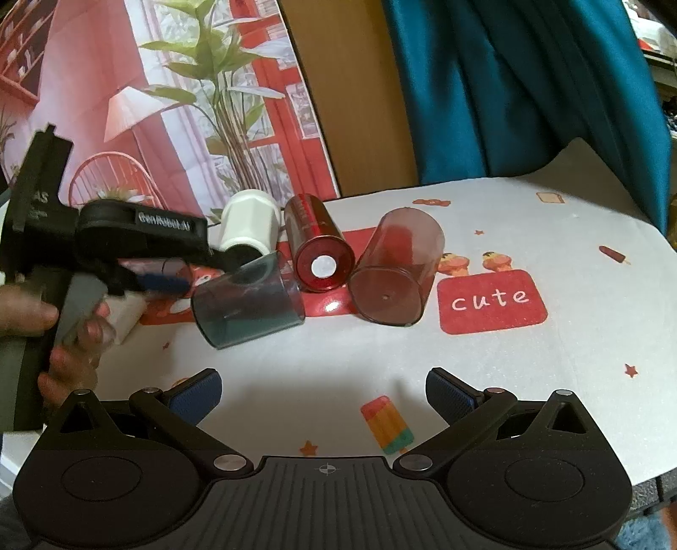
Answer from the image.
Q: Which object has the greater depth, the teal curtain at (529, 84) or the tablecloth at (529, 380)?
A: The teal curtain.
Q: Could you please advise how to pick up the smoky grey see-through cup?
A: Grip it gently around its sides so that it doesn't crack or roll away.
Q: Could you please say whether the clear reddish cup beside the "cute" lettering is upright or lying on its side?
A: It is lying on its side.
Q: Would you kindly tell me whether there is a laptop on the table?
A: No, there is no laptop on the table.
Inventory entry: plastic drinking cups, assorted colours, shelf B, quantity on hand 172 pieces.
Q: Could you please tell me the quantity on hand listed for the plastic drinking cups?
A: 172 pieces
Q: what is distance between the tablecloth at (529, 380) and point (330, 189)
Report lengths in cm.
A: 70.3 cm.
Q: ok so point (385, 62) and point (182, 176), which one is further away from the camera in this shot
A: Point (182, 176).
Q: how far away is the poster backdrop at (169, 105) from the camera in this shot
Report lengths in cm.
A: 64.5 cm.
